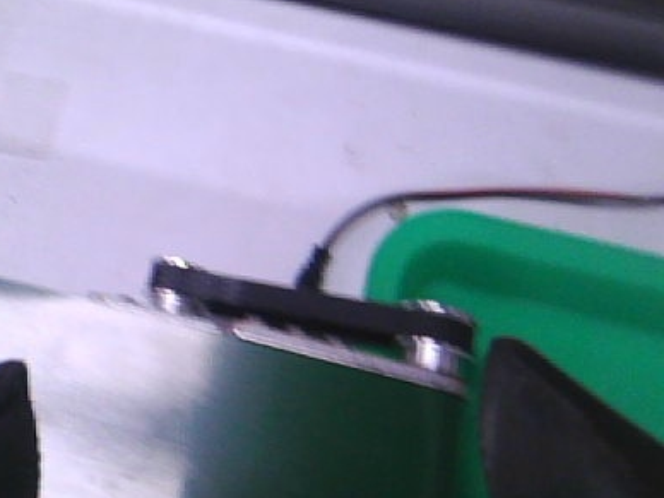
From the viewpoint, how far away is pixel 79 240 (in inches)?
13.07

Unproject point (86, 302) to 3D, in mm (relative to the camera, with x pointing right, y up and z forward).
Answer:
(-77, -17, 261)

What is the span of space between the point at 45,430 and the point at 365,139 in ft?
0.572

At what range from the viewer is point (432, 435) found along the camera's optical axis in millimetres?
260

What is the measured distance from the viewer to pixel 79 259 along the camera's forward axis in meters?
0.329

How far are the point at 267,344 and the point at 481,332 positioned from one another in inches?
4.07

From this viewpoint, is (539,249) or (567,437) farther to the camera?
(539,249)

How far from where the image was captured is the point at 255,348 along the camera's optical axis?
0.262m

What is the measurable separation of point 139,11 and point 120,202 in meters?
0.088

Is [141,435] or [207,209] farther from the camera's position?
[207,209]

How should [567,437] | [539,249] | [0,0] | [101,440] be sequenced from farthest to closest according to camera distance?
[0,0] → [539,249] → [101,440] → [567,437]

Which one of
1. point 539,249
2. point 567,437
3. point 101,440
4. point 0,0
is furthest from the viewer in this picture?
point 0,0

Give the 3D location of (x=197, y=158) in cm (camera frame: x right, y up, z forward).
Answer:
(-5.6, 3.8, 34.5)

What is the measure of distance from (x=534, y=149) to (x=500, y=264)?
2.26 inches

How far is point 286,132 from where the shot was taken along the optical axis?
13.74 inches

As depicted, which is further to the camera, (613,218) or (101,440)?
(613,218)

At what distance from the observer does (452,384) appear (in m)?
0.273

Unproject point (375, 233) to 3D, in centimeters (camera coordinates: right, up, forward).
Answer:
(1.8, 0.6, 34.2)

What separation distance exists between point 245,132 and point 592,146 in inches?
5.65

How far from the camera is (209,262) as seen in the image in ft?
1.096

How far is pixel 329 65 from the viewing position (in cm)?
35.8

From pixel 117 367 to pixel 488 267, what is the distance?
148mm

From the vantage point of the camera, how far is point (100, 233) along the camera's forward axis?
0.333m
